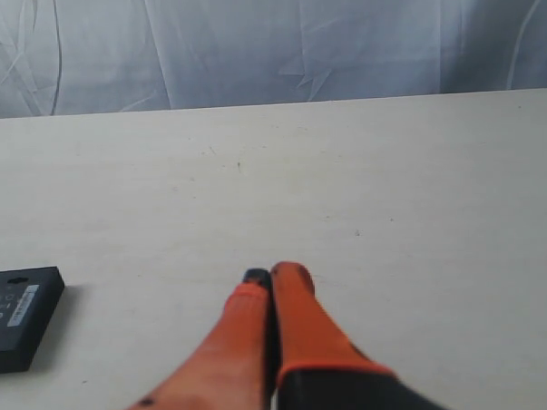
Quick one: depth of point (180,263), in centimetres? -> 40 cm
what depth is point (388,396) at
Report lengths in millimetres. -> 65 mm
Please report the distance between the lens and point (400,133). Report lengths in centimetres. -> 57 cm
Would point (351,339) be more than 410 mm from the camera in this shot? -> no
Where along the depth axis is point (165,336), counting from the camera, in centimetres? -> 34 cm
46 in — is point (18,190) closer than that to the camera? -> yes
